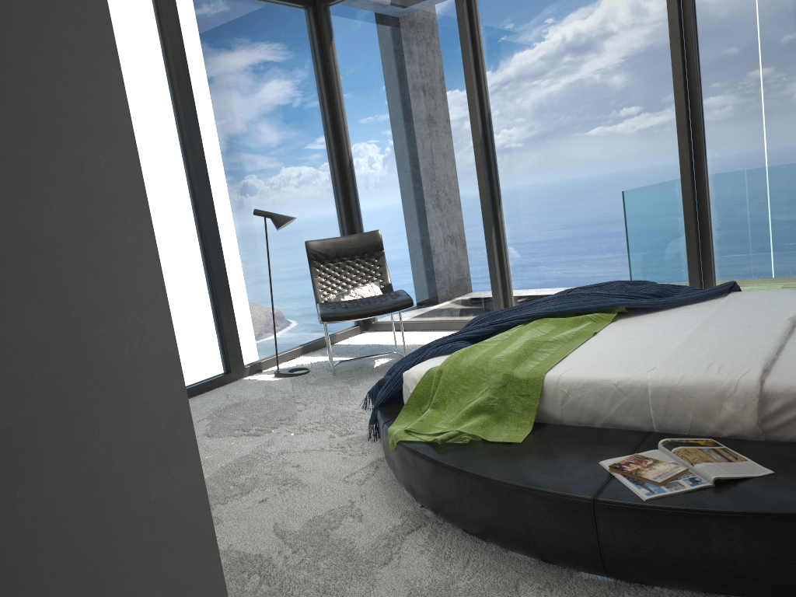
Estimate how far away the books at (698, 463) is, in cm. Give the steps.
Endpoints: (599, 462), (773, 471)
Real size ≈ 52.3 cm
Apparent size = √((773 - 599)² + (471 - 462)²) = 174 px
Focal length ≈ 690 px
Distance = focal length × real size / apparent size = 690 × 52.3 / 174 = 207.4 cm
